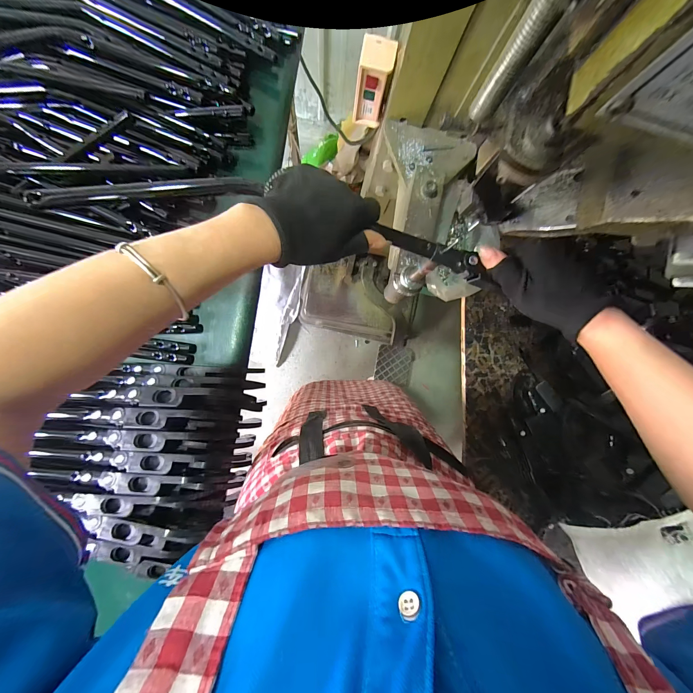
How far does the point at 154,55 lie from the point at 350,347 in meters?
0.981

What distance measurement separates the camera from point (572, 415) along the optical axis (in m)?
0.515

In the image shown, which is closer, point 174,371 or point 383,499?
point 383,499

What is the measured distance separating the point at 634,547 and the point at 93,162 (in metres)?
0.986

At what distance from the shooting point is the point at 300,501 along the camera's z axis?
6.92 inches

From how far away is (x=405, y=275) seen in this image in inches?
16.05

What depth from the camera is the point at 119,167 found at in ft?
1.396

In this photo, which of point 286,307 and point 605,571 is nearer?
point 605,571

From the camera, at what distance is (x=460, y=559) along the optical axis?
156 mm

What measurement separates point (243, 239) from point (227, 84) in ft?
1.300

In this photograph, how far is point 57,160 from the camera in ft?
1.325

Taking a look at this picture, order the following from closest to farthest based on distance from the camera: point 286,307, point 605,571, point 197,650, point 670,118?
point 670,118 < point 197,650 < point 605,571 < point 286,307

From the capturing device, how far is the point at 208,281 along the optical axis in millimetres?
233

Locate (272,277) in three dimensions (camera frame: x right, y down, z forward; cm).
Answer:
(-28.3, -26.6, 113.5)

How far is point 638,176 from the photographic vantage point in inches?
6.06

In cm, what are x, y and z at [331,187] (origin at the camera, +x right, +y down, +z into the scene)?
(-1.3, -13.9, 26.1)

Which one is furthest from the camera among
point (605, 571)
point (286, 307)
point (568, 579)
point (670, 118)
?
point (286, 307)

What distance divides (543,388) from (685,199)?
0.460m

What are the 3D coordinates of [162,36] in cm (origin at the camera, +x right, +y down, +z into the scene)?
(-27.5, -46.3, 44.3)

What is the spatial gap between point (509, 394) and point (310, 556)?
19.83 inches

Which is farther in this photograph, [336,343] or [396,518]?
[336,343]

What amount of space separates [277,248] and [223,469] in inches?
14.06

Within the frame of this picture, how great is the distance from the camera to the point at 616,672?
0.130 meters
